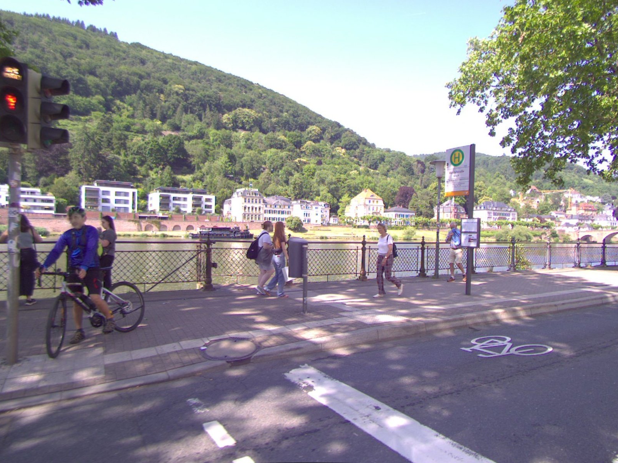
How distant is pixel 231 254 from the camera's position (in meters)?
9.97

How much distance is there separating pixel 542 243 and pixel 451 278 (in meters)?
7.41

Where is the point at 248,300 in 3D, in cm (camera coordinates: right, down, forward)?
(-125, 138, 785)

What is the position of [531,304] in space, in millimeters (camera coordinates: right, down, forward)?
(4584, 1449, 7828)

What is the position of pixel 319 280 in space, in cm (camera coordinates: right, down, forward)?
(30, 133, 1075)

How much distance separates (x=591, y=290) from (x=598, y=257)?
468 inches

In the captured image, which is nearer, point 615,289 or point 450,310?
point 450,310

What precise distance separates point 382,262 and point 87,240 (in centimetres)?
592

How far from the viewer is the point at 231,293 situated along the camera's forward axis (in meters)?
8.56

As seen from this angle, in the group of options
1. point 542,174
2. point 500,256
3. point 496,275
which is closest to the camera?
point 496,275

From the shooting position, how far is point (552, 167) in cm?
1991

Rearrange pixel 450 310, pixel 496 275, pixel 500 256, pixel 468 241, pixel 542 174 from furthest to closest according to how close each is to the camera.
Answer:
1. pixel 542 174
2. pixel 500 256
3. pixel 496 275
4. pixel 468 241
5. pixel 450 310

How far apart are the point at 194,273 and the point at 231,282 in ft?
3.17

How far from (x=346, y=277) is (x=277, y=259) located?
412 cm

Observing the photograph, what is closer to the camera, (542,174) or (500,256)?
(500,256)

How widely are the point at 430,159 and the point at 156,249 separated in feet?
28.2

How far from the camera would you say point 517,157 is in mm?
20597

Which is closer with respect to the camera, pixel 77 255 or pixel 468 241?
pixel 77 255

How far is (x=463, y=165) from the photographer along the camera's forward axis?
911cm

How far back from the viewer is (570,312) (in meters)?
7.97

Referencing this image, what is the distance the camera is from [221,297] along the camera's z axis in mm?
8203

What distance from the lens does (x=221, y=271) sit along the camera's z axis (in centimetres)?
1004

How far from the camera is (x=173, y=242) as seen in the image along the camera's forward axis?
858cm
